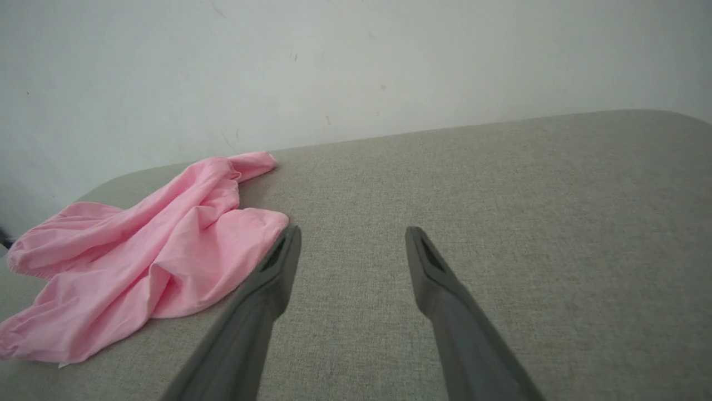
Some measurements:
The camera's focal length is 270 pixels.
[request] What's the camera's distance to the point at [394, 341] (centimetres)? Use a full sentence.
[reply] The camera is separated from the point at [394, 341] by 17.4 centimetres.
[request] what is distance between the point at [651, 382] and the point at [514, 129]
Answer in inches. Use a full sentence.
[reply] The direct distance between the point at [651, 382] and the point at [514, 129] works out to 12.1 inches.
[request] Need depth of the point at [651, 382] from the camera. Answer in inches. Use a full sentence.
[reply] Along the camera's viewing axis, the point at [651, 382] is 5.1 inches out.
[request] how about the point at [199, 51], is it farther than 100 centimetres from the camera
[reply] No.
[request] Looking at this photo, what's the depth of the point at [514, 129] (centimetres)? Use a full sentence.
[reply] The estimated depth of the point at [514, 129] from the camera is 36.4 centimetres.
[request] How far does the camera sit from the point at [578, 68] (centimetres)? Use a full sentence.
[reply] The point at [578, 68] has a depth from the camera of 44.4 centimetres.
